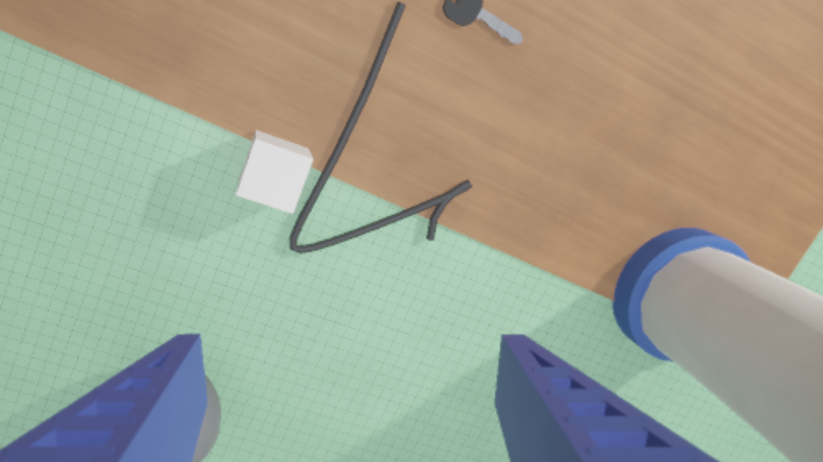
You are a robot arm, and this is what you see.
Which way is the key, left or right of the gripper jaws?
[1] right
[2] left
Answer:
1
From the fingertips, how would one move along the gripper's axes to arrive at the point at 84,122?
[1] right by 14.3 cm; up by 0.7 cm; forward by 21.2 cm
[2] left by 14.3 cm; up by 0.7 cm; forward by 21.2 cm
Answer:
2
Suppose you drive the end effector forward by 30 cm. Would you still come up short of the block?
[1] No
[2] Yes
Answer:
1
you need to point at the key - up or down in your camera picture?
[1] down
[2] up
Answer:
2
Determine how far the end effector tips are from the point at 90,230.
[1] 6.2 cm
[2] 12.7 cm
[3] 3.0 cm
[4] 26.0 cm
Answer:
4
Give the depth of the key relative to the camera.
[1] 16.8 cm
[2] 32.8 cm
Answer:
2
